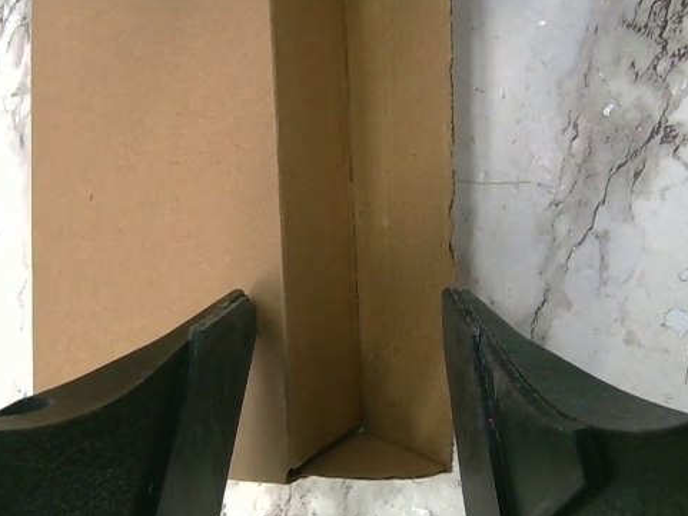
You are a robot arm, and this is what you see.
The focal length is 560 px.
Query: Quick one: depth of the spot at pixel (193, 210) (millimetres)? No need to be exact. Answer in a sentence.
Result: That's 159 mm.
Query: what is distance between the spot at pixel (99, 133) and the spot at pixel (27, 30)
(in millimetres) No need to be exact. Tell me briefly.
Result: About 142 mm.
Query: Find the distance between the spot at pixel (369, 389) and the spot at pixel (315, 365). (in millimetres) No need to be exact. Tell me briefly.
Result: Roughly 28 mm.
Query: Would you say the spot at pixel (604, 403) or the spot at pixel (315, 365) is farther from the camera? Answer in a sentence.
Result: The spot at pixel (315, 365) is more distant.
